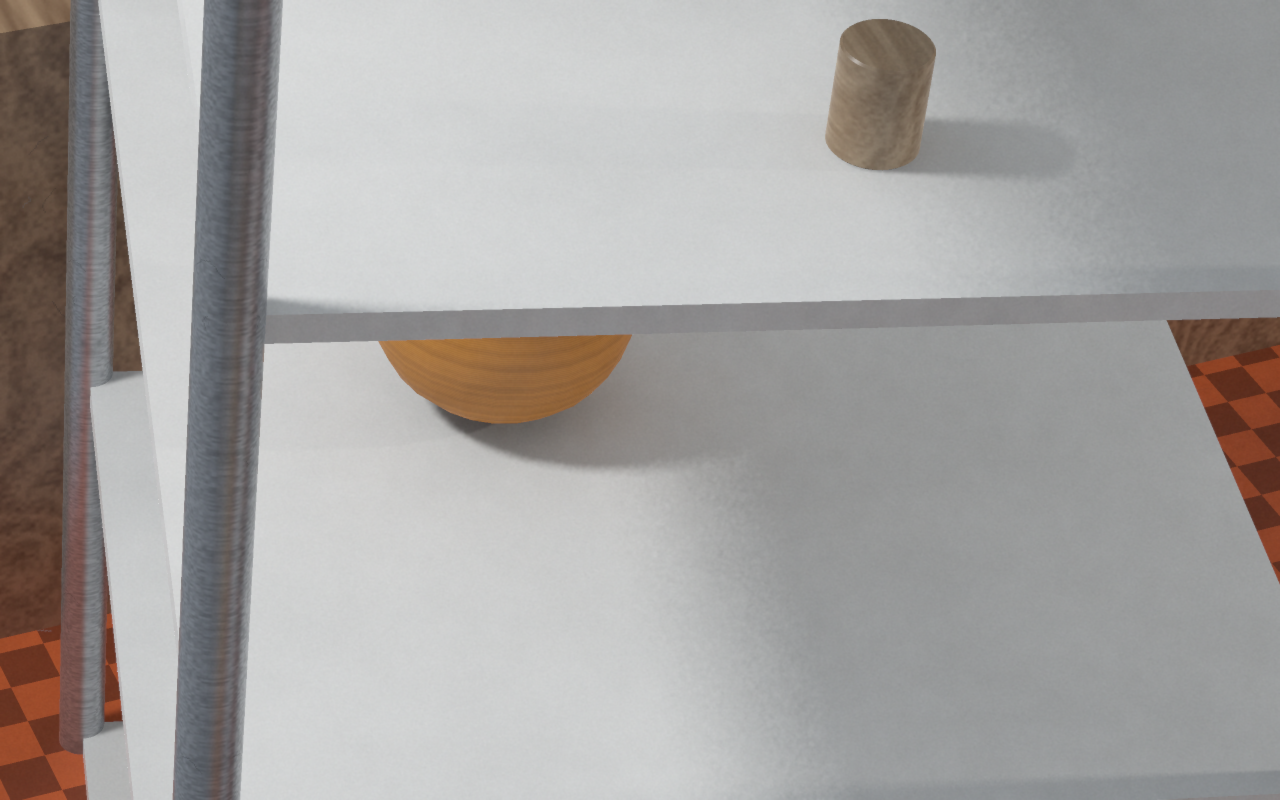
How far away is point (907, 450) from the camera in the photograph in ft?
3.093

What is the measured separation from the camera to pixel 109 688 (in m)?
1.254

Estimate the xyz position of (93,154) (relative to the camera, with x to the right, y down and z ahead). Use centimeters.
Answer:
(-14.5, -6.5, 109.4)

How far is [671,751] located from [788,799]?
0.088ft

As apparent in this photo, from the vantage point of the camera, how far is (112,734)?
48.39 inches

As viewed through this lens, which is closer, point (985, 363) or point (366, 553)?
point (366, 553)

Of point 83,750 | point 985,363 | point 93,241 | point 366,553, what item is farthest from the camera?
point 83,750

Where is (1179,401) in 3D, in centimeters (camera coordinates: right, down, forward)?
(12.6, 0.0, 96.7)

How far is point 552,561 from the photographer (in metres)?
0.900

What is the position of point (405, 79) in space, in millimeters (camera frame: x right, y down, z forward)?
(-46, -62, 802)

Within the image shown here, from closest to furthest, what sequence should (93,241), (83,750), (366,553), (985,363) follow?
(366,553) < (985,363) < (93,241) < (83,750)

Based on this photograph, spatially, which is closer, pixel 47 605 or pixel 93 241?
pixel 93 241

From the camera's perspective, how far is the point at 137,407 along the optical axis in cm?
113.8

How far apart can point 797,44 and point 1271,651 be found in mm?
181

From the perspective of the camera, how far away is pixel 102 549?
1183mm

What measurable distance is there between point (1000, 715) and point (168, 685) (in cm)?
26.5

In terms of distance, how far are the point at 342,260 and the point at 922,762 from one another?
7.32 inches

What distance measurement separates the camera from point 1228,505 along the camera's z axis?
36.95 inches

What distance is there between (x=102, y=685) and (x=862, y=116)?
1.627 ft

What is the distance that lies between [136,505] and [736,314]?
38.2 cm

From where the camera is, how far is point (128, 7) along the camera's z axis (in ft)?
3.449

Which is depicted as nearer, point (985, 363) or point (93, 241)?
point (985, 363)

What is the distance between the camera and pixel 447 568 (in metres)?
0.895
